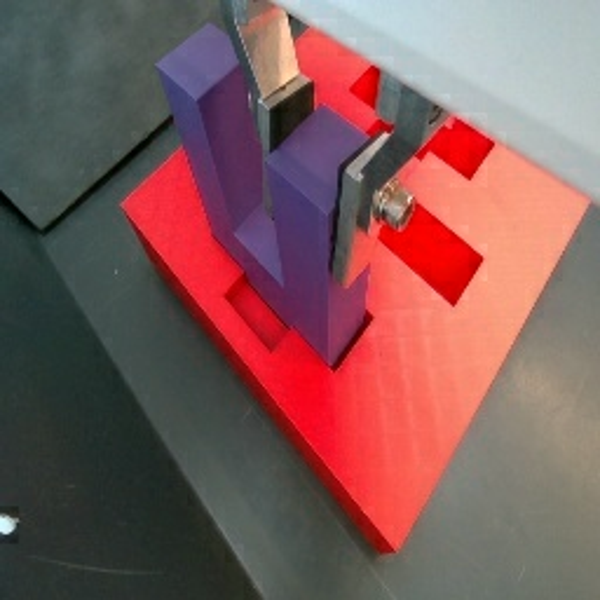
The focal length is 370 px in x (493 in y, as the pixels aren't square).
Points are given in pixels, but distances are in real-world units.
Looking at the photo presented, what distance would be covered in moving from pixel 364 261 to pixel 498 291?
0.379 ft

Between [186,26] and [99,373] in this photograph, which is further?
[186,26]

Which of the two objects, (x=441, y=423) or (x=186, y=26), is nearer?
(x=441, y=423)

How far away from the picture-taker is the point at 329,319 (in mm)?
167

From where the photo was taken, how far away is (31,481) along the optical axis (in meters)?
0.143

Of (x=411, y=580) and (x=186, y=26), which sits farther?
(x=186, y=26)

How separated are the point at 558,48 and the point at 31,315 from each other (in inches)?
10.45

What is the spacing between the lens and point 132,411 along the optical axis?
0.239 metres

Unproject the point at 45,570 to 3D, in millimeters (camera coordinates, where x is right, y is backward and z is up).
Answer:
(-84, -123, -68)

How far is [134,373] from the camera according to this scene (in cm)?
26.1

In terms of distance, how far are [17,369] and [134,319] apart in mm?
99

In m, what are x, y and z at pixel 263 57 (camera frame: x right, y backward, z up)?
(-0.010, -0.125, 0.063)

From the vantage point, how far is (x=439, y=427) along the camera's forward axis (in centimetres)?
18.3

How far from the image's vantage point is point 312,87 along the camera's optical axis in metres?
0.136

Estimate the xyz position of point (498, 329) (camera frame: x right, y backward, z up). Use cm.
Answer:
(11.3, -20.0, -1.1)

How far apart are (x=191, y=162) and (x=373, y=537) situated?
7.00 inches

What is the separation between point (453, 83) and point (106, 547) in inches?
6.73

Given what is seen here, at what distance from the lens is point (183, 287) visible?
225 millimetres

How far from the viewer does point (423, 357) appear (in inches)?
7.76

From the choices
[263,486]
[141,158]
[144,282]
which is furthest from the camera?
[141,158]

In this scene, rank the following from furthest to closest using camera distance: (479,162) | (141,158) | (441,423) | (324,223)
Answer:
(141,158) → (479,162) → (441,423) → (324,223)

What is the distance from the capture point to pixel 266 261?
0.644 feet

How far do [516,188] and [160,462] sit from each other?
0.260 m
